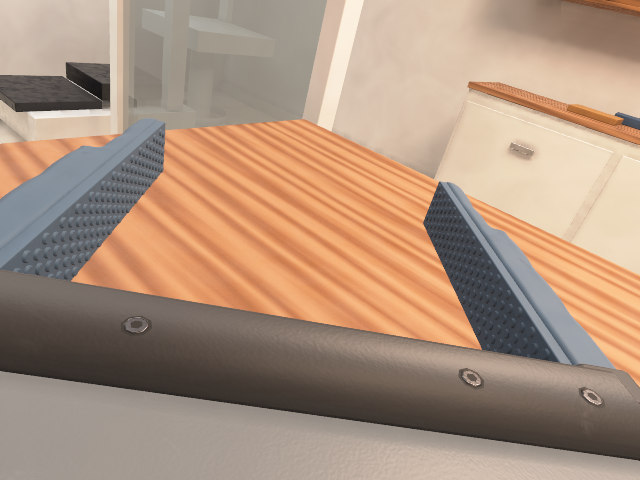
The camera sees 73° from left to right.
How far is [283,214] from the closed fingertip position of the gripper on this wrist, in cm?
50.4

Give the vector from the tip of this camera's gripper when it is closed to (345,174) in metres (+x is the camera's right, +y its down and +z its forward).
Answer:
(0.063, -0.111, 0.727)

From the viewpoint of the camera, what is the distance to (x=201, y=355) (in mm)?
68

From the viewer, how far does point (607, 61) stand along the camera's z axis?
232.8cm

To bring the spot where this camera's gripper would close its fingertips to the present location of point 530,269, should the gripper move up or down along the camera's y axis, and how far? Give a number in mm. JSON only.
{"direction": "down", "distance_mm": 41}

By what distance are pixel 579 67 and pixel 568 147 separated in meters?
0.730

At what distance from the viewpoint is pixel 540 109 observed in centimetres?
203.9

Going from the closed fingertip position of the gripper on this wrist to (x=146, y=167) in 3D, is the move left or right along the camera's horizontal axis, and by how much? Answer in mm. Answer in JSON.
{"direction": "left", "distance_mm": 63}

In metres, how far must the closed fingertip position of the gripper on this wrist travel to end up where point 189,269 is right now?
0.360

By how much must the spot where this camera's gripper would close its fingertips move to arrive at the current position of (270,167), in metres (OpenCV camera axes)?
(-0.092, -0.115, 0.663)

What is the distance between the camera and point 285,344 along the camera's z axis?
0.244 ft

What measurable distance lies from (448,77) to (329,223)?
2.545 metres

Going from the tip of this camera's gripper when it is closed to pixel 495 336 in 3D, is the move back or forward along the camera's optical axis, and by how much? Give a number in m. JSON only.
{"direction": "back", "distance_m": 0.070}

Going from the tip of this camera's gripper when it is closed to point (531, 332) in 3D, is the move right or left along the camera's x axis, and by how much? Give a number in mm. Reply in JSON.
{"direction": "right", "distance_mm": 66}

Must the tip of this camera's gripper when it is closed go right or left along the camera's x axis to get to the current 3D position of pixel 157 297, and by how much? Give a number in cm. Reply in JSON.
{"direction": "left", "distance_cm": 2.1}

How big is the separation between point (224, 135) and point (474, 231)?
2.891 ft

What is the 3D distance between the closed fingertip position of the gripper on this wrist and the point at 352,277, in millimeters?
400

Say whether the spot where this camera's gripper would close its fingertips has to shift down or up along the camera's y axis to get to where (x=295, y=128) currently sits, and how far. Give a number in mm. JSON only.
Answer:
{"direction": "up", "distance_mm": 265}

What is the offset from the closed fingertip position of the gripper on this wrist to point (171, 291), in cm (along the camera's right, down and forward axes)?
(-15.9, 8.9, 27.9)

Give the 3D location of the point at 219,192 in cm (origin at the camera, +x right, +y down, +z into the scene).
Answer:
(-16.8, -8.0, 72.2)
